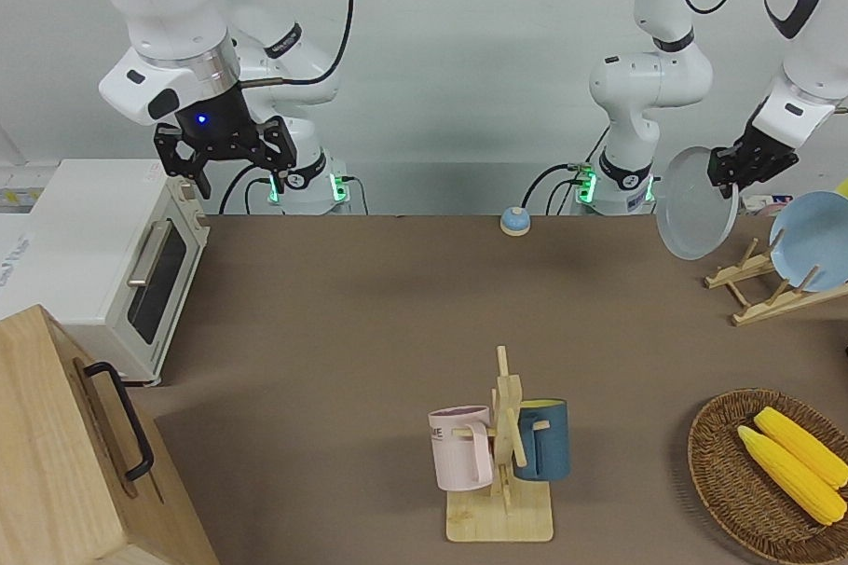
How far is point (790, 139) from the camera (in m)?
0.69
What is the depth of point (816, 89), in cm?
67.6
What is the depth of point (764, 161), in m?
0.82
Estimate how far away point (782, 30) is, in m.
0.69
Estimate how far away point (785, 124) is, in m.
0.69
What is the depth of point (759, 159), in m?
0.82
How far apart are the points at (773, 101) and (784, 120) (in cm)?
2.9
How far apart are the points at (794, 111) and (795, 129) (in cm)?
2.3
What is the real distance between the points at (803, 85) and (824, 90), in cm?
2.3
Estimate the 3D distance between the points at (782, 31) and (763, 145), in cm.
14.0
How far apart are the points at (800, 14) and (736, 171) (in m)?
0.22
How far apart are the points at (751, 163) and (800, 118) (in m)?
0.12
